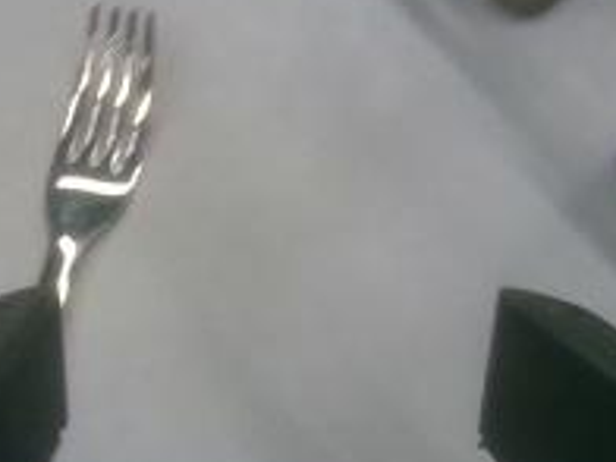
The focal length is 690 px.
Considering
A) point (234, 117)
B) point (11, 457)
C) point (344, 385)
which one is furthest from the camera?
point (234, 117)

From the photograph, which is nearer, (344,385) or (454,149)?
(344,385)

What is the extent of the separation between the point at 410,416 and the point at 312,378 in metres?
0.027

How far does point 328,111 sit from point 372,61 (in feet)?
0.070

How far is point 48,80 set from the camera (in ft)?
0.642

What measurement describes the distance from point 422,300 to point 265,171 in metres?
0.056

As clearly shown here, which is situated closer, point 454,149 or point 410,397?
point 410,397

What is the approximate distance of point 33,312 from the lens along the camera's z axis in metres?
0.083

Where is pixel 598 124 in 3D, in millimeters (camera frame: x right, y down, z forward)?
(82, -30, 211)

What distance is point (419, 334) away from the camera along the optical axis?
7.29 inches

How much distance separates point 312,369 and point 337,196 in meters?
0.049

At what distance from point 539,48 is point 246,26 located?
87mm

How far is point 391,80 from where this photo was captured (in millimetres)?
209

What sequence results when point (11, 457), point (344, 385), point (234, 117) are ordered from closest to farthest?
point (11, 457), point (344, 385), point (234, 117)

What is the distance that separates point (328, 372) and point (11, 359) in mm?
115

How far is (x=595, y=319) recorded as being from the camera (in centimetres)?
9.2

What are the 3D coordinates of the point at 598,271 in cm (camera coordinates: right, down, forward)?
(7.8, 1.2, 19.7)

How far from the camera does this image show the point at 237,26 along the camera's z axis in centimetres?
20.9

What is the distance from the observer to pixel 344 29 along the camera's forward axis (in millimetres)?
212

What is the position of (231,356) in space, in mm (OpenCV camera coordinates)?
(-20, 33, 177)

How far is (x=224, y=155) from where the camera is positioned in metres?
0.195

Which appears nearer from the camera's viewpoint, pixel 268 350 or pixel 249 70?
pixel 268 350

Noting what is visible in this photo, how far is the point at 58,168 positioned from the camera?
0.186 m
